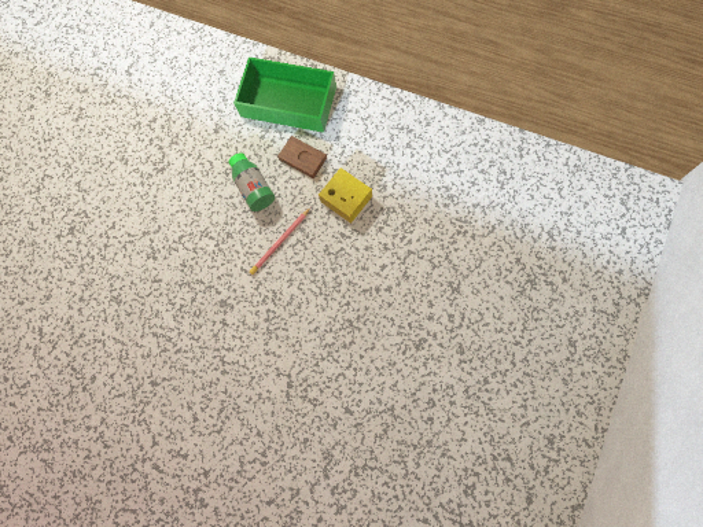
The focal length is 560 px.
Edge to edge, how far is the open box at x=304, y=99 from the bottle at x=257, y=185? 7.6cm
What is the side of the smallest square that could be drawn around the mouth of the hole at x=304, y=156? 2.2cm
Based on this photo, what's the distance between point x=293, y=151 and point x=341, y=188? 11.4cm
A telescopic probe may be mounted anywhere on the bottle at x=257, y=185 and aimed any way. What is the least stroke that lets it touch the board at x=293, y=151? 3.8cm
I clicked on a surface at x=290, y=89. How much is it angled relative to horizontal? 0 degrees
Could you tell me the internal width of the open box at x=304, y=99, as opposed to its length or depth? 8.2cm
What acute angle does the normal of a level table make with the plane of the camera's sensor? 75 degrees
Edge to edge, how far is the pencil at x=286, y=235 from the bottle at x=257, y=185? 4.9cm
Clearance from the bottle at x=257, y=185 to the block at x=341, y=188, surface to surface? 7.2cm
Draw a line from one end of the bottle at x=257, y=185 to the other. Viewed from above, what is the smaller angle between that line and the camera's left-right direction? 59 degrees
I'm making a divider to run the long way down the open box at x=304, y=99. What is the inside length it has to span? 14.3cm
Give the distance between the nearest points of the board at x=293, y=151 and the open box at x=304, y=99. 2.3cm
